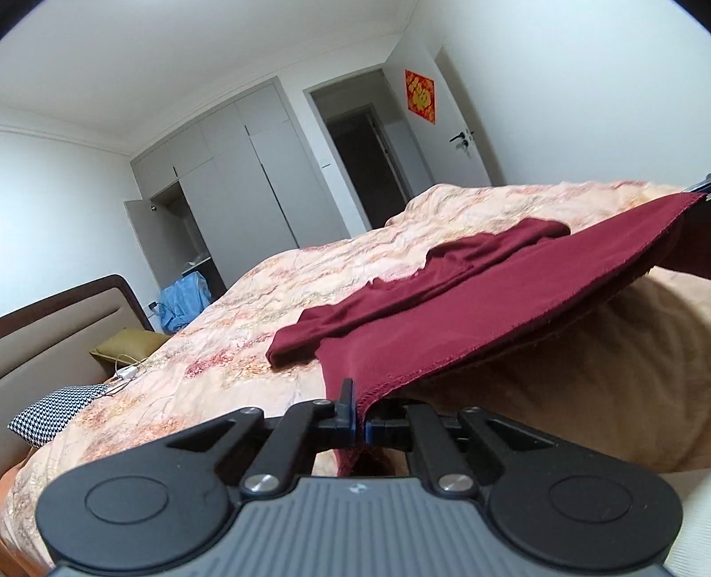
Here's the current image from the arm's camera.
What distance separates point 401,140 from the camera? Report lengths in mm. Close to 4161 millimeters.
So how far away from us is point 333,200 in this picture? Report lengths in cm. The depth is 305.8 centimeters.
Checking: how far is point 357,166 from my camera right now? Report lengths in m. The depth is 4.551 meters.
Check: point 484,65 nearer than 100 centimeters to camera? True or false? False
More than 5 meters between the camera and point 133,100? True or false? False
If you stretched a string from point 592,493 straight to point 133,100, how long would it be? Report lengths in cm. ~345.1 centimeters
